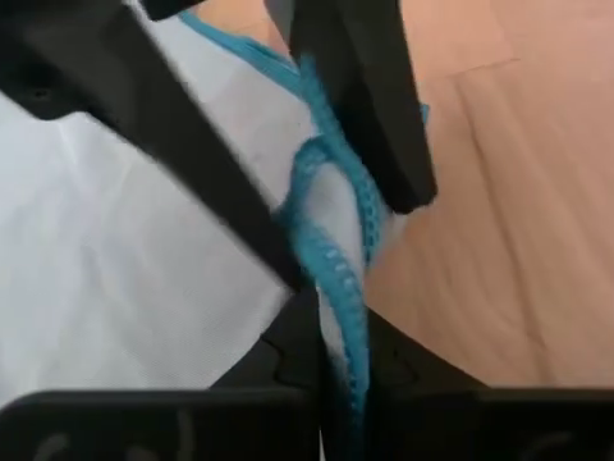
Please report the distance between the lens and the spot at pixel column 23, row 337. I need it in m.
0.148 m
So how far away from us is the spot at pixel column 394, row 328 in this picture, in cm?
7.9 cm
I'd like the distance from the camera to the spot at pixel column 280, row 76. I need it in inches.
7.2 in
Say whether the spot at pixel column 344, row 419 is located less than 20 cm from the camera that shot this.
Yes
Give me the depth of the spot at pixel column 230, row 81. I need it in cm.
19.5 cm
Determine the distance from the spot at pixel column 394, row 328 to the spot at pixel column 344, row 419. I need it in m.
0.019 m
